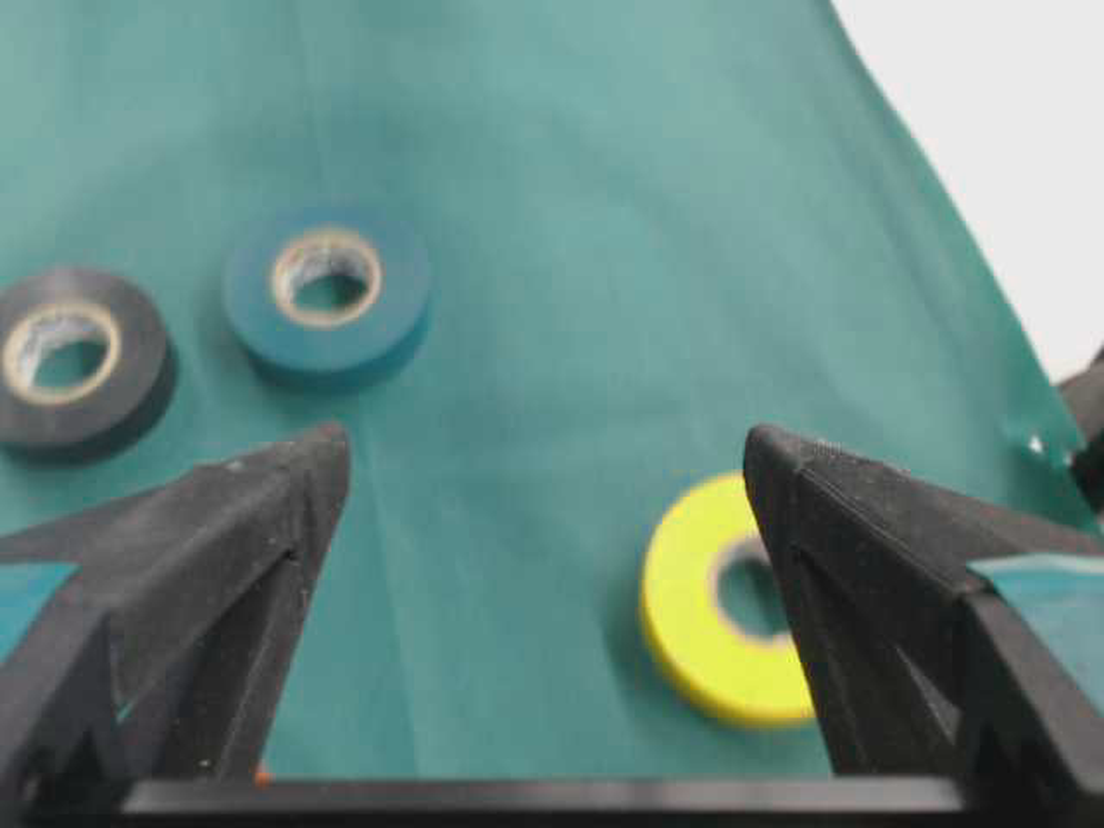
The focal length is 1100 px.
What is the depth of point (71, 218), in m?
0.417
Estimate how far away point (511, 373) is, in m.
0.394
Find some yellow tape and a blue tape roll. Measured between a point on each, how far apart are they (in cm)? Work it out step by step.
Yellow tape: at (742, 677), depth ≈ 32.6 cm
Blue tape roll: at (351, 345), depth ≈ 37.6 cm
Offset across the image ≈ 16.1 cm
Depth offset = 37.6 − 32.6 = 5.0 cm
Straight-line distance = √(offset across the image² + depth offset²) = √(16.1² + 5.0²) = 16.9 cm
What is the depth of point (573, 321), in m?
0.405
